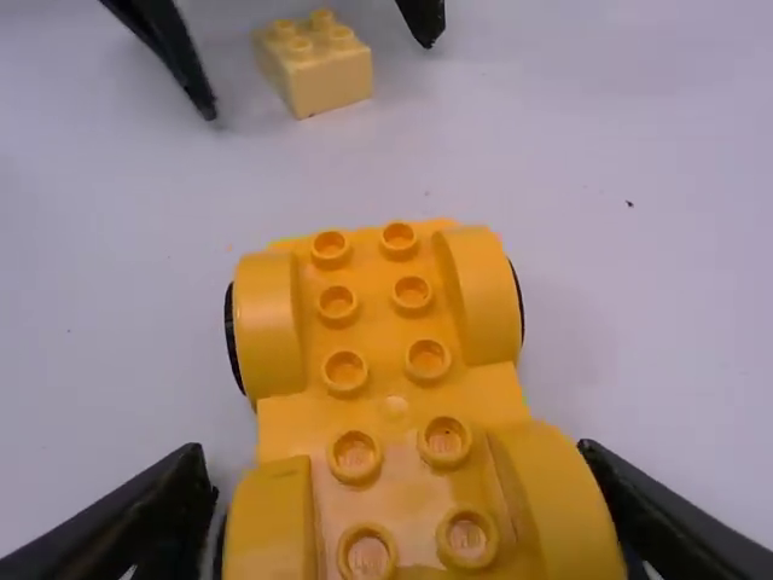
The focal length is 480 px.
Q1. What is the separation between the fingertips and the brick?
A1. Approx. 13.8 centimeters

